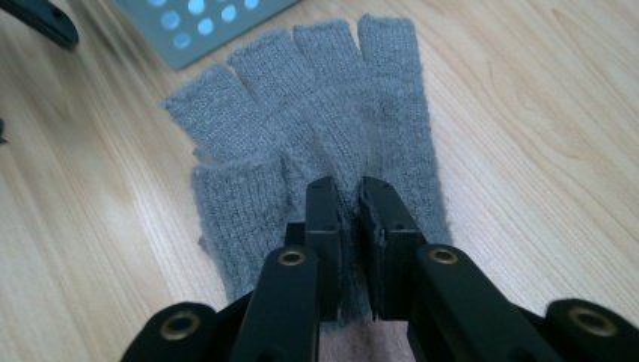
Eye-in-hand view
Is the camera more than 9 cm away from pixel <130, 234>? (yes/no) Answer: yes
